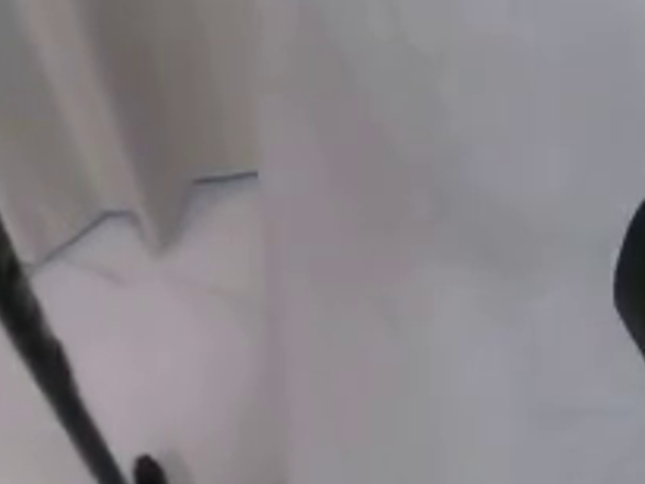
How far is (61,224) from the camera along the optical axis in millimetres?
1456

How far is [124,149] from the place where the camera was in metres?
1.35

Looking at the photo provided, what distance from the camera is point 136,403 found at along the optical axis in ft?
4.27

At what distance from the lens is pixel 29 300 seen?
671 mm

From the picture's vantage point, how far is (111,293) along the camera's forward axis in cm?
142.3

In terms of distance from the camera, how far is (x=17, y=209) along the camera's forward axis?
4.573 ft

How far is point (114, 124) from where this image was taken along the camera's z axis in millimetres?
1323

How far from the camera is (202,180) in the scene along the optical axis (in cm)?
151.6

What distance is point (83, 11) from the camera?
1.20 meters
